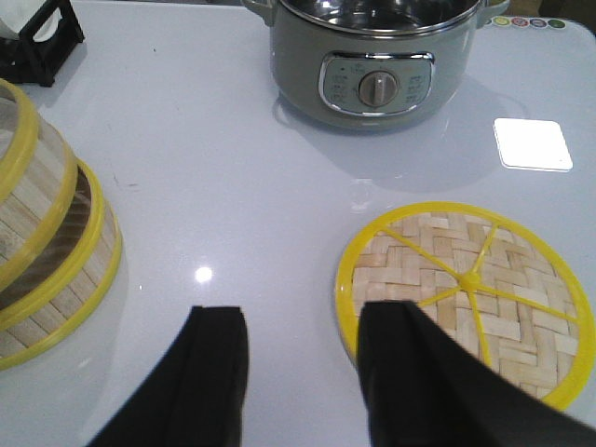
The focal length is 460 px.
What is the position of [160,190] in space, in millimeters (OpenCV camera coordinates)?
(-149, -25, 511)

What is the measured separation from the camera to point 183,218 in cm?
48.6

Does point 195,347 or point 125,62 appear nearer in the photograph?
point 195,347

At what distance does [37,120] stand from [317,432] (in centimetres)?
32.6

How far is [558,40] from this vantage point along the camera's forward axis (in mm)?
691

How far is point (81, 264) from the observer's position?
15.16 inches

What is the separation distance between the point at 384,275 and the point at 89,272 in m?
0.258

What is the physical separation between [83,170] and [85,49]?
0.326m

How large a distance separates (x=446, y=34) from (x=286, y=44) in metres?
0.169

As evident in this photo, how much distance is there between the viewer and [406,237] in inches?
17.26

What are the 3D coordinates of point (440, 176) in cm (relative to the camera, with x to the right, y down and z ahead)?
(16.5, -4.1, 52.4)

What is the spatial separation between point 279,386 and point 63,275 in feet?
0.645

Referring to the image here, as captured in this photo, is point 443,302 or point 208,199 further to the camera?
point 208,199

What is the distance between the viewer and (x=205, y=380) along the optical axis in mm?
81

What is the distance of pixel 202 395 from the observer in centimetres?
7.7

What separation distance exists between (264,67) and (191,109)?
0.129 meters

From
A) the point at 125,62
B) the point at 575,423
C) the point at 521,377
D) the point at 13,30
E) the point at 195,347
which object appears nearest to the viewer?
the point at 575,423

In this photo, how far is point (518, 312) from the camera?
0.384 meters

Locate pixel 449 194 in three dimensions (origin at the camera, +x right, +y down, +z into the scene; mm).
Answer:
(170, -21, 508)

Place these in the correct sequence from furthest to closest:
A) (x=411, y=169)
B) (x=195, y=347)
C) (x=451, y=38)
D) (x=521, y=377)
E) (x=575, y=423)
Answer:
(x=411, y=169), (x=451, y=38), (x=521, y=377), (x=195, y=347), (x=575, y=423)

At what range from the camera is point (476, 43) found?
687 mm

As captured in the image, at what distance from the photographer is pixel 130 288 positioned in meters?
0.436

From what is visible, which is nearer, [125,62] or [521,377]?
[521,377]
